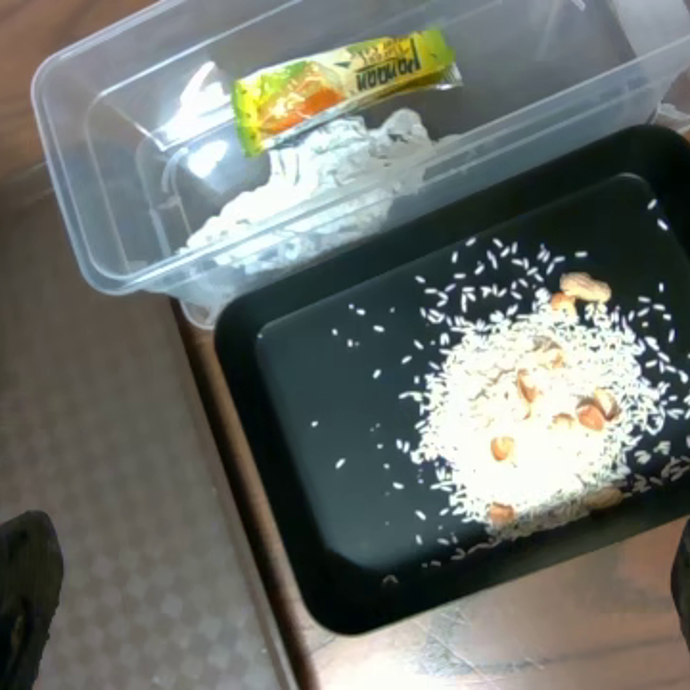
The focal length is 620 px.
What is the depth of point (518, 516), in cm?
33.8
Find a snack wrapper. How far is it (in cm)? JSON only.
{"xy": [301, 92], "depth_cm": 36.3}
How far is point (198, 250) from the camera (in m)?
0.282
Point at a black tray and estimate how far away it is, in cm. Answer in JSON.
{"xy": [618, 202], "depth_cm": 35.5}
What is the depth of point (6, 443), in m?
0.396
